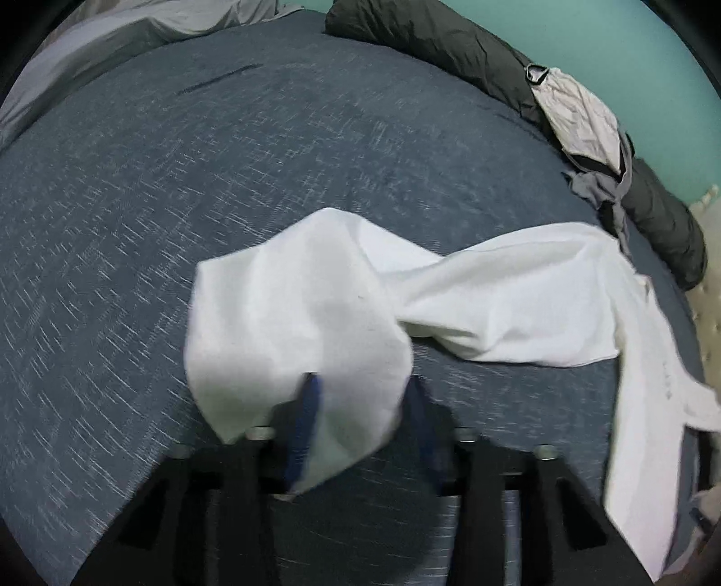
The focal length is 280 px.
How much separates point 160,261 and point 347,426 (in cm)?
12.6

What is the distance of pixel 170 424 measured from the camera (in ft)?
0.300

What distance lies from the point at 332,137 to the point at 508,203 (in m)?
0.192

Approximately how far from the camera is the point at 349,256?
129 mm

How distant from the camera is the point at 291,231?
0.442ft

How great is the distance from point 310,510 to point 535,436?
0.149 meters

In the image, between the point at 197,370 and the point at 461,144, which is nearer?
the point at 197,370

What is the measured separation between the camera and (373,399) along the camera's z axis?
11.2 centimetres

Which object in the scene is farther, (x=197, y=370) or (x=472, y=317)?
(x=472, y=317)

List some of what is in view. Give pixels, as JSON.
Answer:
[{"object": "light sheet", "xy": [112, 40]}]

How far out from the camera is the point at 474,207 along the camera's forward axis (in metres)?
0.228

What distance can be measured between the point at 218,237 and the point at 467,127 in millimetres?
391

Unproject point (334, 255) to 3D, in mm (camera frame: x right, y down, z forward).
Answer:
(-13, -25, 129)

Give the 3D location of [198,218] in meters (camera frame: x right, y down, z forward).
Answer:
(-0.095, -0.052, 0.137)

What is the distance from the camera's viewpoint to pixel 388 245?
0.159 metres

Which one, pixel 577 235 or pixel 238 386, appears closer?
pixel 238 386

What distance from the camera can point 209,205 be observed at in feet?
0.469

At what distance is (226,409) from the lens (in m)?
0.099
